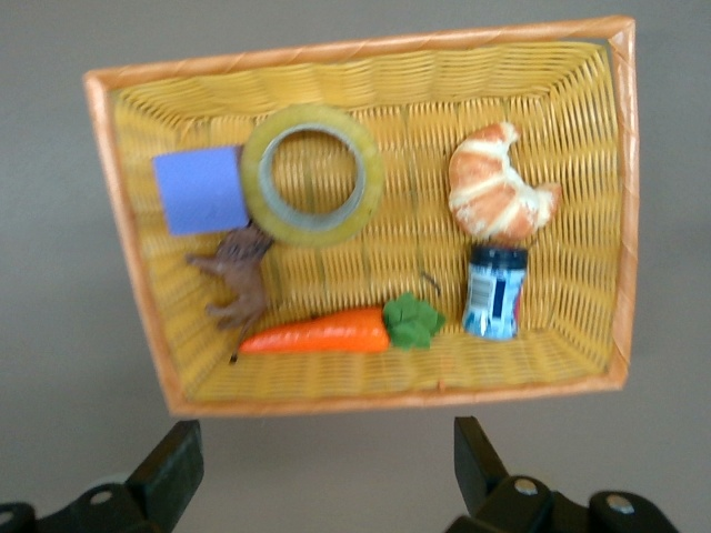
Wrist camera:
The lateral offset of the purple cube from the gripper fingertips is 4.1 inches left.
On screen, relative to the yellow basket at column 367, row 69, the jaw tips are lower.
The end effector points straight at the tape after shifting 1.1 inches left and 4.6 inches up.
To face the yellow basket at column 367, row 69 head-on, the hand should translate 0.8 inches right and 7.4 inches up.
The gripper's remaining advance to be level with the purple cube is 6.8 inches.
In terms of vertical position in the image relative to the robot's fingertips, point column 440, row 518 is further down.
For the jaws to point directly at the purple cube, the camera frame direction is up.
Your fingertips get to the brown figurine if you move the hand 3.6 inches left, 1.0 inches up and 8.7 inches forward.
